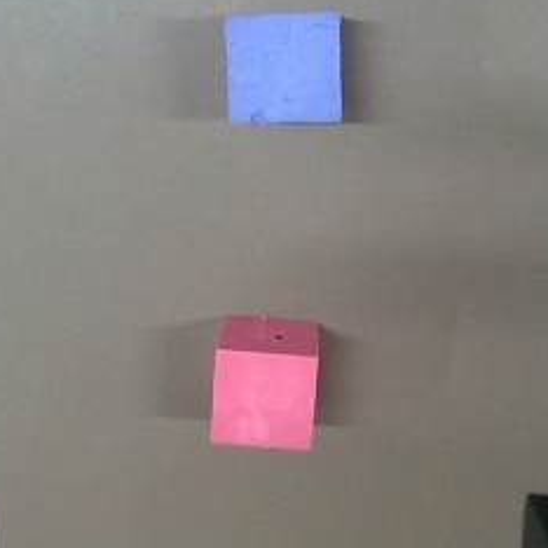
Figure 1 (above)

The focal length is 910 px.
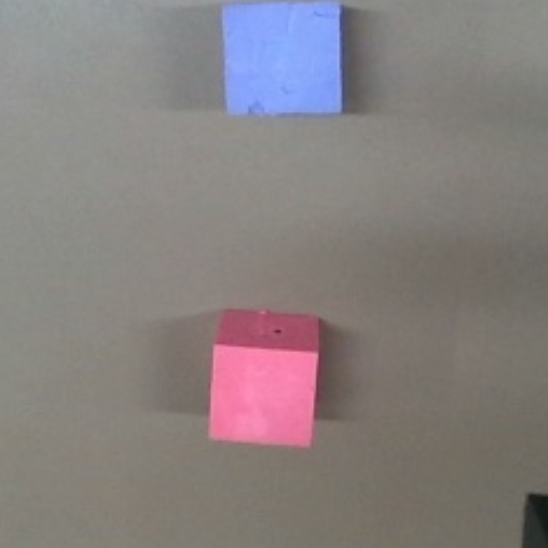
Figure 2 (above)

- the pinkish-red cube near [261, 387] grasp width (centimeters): 6
